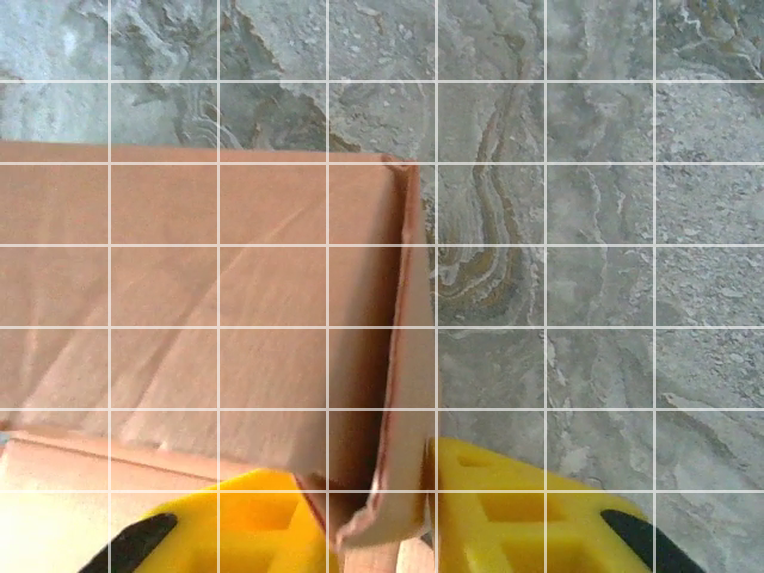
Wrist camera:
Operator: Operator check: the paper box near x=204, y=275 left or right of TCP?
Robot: Left
